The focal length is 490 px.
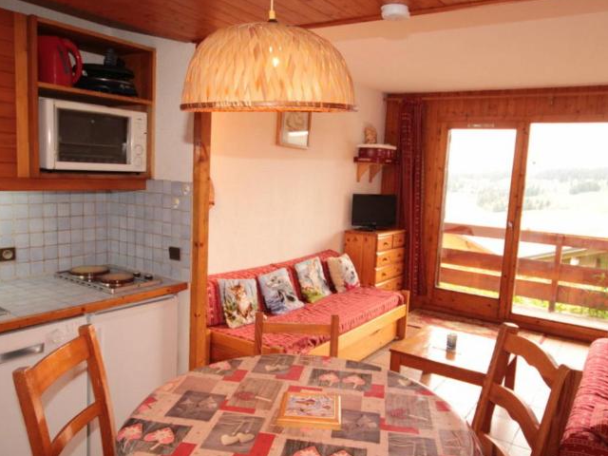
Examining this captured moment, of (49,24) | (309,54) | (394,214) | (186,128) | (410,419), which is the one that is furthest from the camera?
(394,214)

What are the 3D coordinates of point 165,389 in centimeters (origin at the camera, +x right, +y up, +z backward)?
(-46, -53, -163)

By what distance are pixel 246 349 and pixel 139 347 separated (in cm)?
69

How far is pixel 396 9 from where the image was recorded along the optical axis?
2020 millimetres

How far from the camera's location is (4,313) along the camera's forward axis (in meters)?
2.05

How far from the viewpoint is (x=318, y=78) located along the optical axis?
1228 millimetres

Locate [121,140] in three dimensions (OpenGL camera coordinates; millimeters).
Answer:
(-961, 465, -2576)

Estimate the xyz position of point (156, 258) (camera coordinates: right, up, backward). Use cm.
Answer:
(-87, -18, -289)

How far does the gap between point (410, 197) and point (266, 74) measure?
4.53 meters

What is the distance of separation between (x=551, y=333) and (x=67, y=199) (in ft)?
15.0

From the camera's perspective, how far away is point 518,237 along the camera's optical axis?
509cm

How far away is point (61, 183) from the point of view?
2395 mm

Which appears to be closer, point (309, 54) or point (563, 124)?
point (309, 54)

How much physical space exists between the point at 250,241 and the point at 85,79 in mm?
1881

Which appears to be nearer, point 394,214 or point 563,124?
point 563,124

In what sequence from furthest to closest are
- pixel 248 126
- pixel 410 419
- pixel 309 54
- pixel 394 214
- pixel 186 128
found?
1. pixel 394 214
2. pixel 248 126
3. pixel 186 128
4. pixel 410 419
5. pixel 309 54

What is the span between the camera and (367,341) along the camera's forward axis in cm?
398

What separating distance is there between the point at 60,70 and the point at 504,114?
4.27 m

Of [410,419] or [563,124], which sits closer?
[410,419]

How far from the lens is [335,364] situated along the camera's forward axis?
1900 mm

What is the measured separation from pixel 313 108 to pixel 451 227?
15.2 ft

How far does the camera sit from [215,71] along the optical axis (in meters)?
1.24

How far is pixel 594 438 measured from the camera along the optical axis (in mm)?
2114
